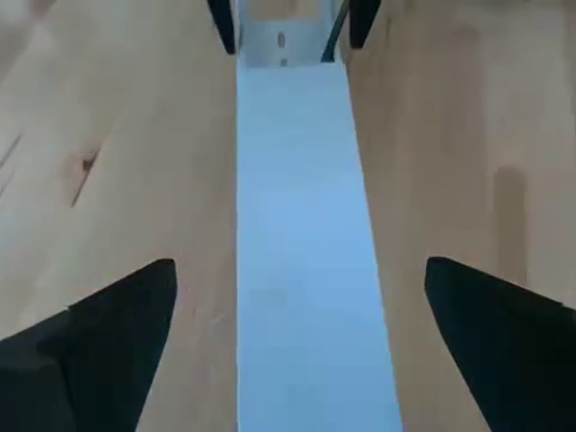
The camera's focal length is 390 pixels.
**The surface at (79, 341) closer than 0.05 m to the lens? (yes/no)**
No

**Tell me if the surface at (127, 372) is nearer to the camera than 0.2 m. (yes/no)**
Yes

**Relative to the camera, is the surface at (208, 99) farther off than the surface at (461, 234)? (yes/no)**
Yes

